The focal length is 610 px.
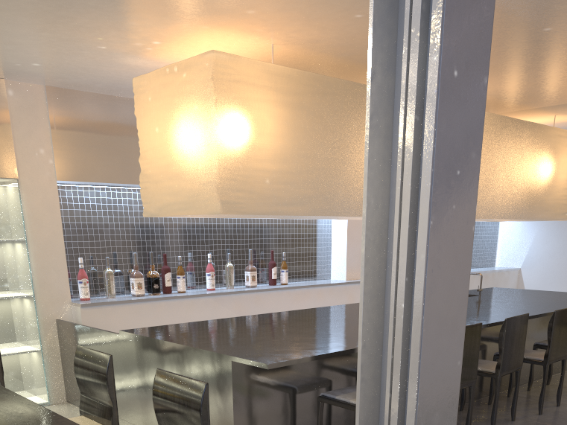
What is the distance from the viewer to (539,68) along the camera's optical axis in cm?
244

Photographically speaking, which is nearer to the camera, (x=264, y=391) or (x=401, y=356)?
(x=401, y=356)

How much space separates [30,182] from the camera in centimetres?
260

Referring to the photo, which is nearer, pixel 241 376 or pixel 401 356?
pixel 401 356

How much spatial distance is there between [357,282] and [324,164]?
5.32 ft

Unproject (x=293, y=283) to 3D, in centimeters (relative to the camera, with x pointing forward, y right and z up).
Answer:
(356, 6, -38)

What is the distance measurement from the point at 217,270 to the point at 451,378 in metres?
2.21

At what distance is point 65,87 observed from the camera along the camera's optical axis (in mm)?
2714

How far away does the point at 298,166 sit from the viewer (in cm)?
215

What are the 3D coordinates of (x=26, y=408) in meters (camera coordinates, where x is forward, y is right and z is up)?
(1.35, -0.59, -0.42)

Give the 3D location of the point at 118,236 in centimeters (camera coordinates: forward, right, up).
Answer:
(297, -75, -11)

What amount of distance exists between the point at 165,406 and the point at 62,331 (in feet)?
4.70

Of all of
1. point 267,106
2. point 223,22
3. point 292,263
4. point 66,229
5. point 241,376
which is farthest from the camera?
point 292,263

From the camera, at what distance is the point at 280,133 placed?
210 centimetres

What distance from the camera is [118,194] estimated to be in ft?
9.78

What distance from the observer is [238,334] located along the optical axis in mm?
2083

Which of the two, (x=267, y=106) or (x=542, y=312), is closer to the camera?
(x=267, y=106)

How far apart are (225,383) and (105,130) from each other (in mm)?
1457

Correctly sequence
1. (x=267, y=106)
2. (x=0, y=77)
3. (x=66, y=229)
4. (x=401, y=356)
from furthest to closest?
(x=66, y=229) → (x=0, y=77) → (x=267, y=106) → (x=401, y=356)

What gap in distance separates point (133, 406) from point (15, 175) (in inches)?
39.6

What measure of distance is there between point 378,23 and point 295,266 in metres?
2.48

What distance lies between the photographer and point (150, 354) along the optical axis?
204cm

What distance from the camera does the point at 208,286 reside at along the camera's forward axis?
3.17m
